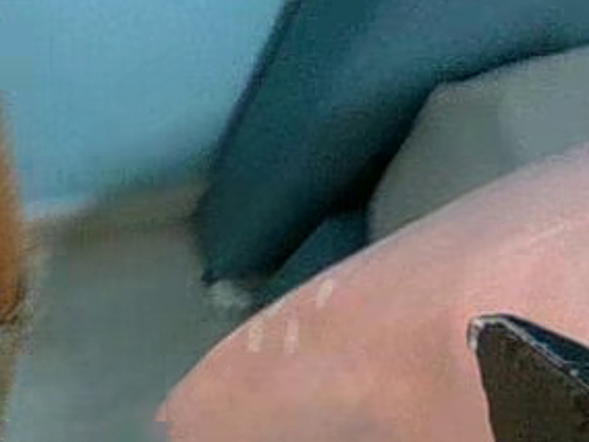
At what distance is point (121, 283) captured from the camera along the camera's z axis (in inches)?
32.72

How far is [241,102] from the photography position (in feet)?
2.50

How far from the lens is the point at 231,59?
2.257ft

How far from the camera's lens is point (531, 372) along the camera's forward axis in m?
0.10

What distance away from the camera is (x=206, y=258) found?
88.6 cm

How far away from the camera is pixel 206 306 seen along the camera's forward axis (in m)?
0.86

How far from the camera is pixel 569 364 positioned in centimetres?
9.5
